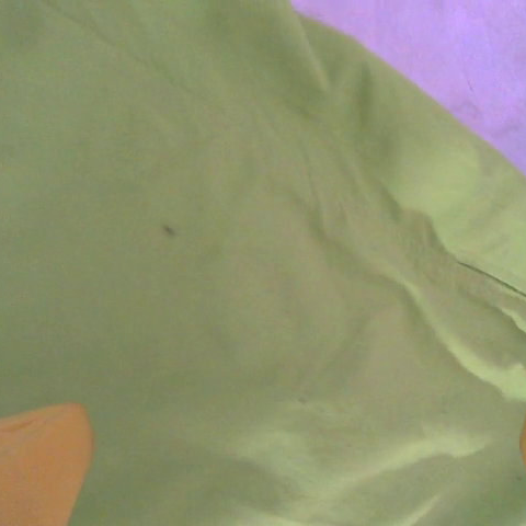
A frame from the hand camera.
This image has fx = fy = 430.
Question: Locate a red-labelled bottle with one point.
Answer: Not in this picture

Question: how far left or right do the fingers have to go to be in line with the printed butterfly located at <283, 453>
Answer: Not in frame

